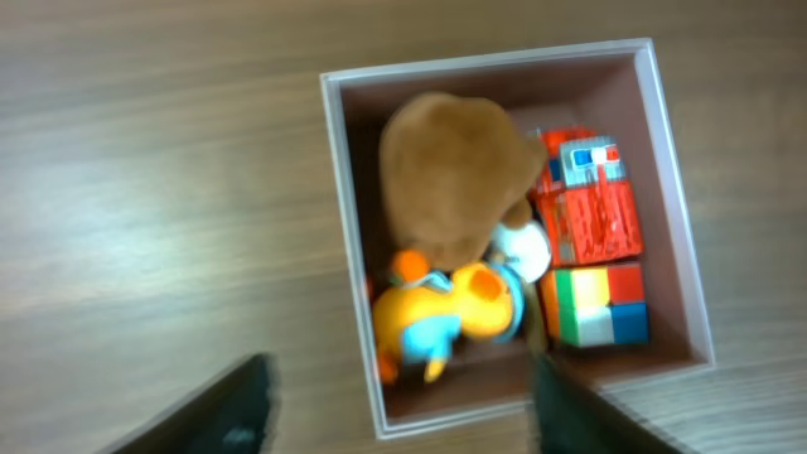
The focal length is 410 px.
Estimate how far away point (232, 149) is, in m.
0.300
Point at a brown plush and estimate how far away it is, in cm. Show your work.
Position in the image: (460, 163)
Edge pixels: (432, 264), (477, 98)
Apparent span = sqrt((477 - 432)**2 + (264 - 98)**2) = 172 px
Physical span ~ 10.2 cm
Distance = focal length * physical span / apparent span = 410 * 10.2 / 172 = 24.3 cm
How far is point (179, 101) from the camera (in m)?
0.299
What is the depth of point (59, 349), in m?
0.280
